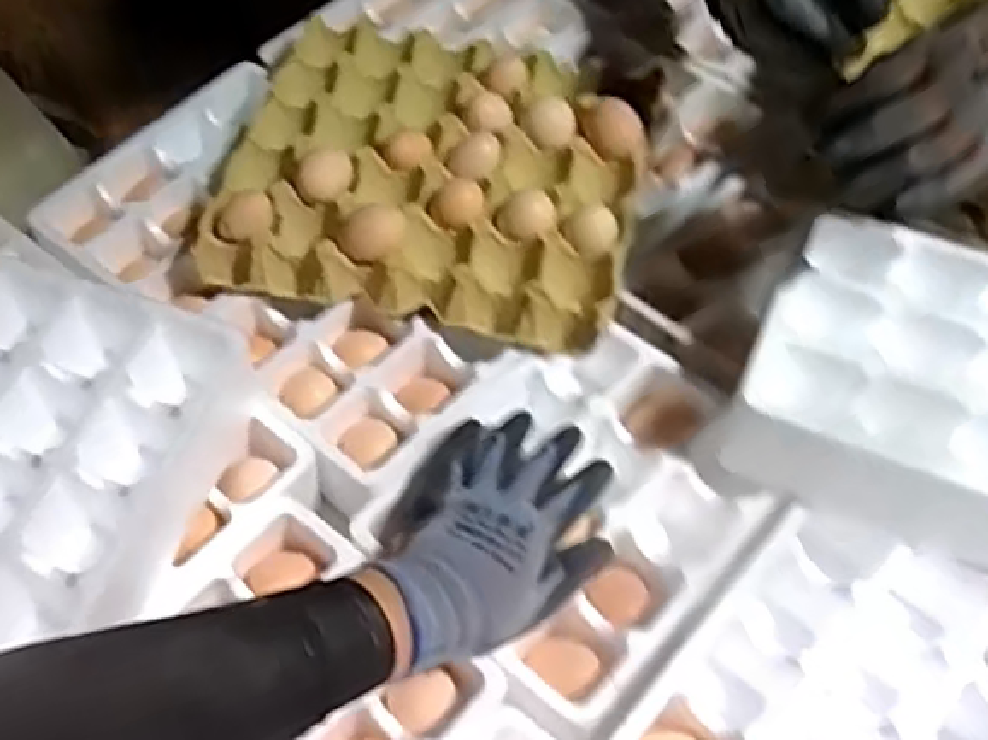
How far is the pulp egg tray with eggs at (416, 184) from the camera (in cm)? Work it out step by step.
Endpoints: (223, 159), (630, 236)
Real size: about 31.3 cm
Apparent size = sqrt((630 - 223)^2 + (236 - 159)^2) = 414 px
Focal length: about 1010 px
Depth = focal length * real size / apparent size = 1010 * 31.3 / 414 = 76.4 cm
